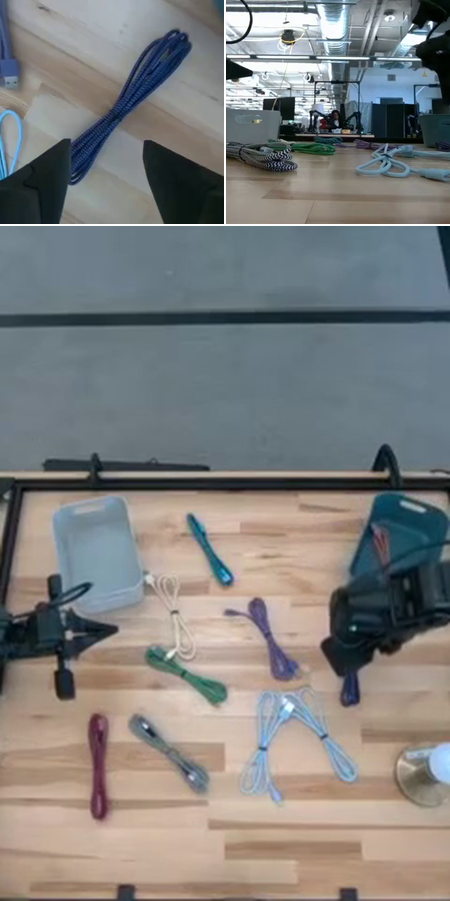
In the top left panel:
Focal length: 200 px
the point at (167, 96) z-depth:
17 centimetres
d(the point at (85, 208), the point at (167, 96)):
13 centimetres
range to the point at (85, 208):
20 centimetres
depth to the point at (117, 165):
19 centimetres
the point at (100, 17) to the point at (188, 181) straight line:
14 centimetres
